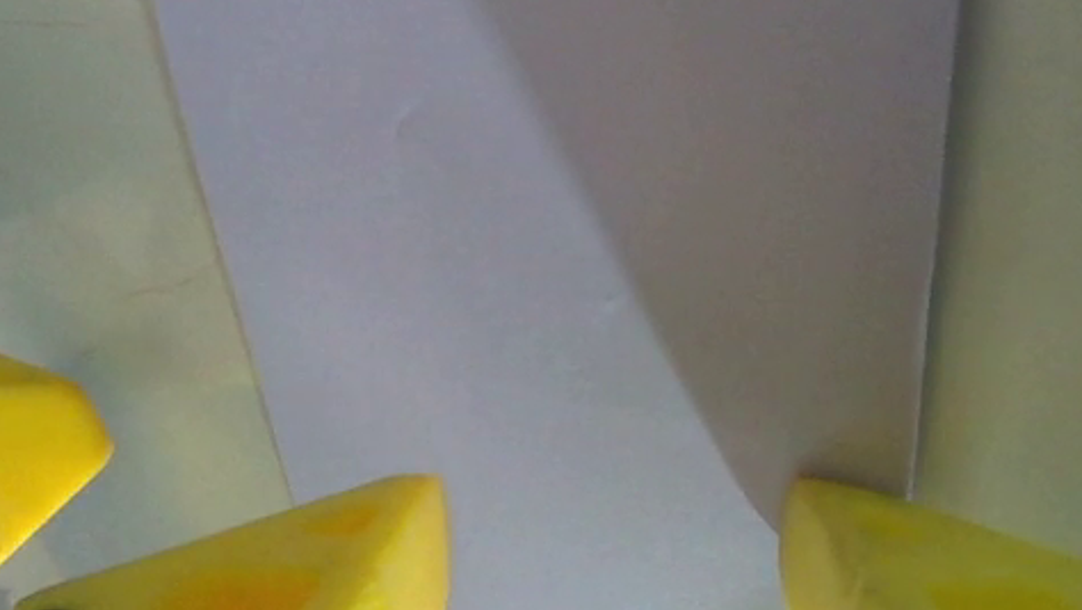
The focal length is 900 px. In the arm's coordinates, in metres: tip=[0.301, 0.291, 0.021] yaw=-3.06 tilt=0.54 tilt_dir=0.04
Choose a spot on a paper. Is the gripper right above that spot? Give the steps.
Paper: pixel (569, 110)
Spot straight below the gripper: (664, 470)
Gap right in the picture ≈ -0.012 m
Gap up in the picture ≈ 0.041 m
Picture right, in the arm's axes = (cos(yaw), sin(yaw)) = (cos(-3.06), sin(-3.06)) = (-0.997, -0.082)
Picture up, in the arm's axes = (-sin(yaw), cos(yaw)) = (0.082, -0.997)
Move = gap right × picture right + gap up × picture up = -0.012 × (-0.997, -0.082) + 0.041 × (0.082, -0.997) = (0.015, -0.040) m
New position = tip + move = (0.301, 0.291) + (0.015, -0.040) = (0.316, 0.251) m
Distance to move = √(0.015² + (-0.040)²) = 0.043 m
Lined up (within 0.02 m)? 0.043 ≥ 0.02, so no
